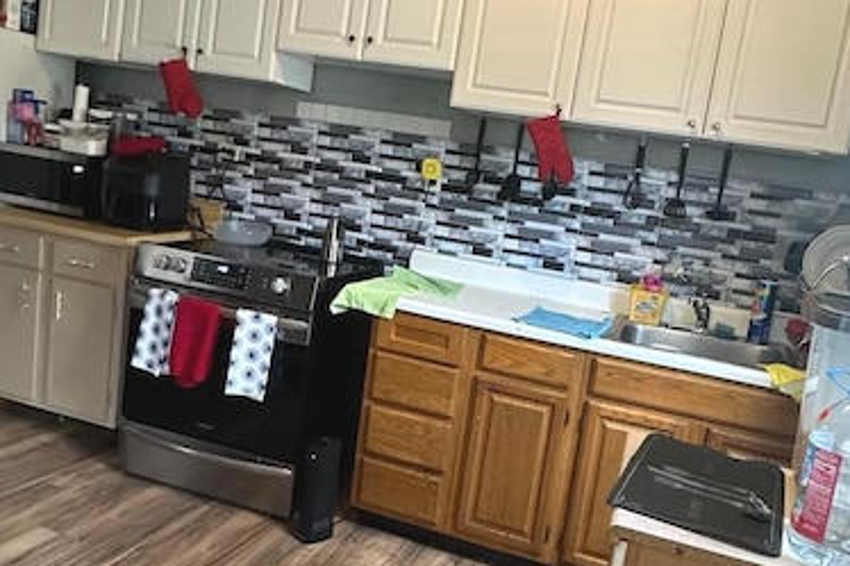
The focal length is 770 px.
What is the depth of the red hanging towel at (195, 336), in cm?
281.2
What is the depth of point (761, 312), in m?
2.824
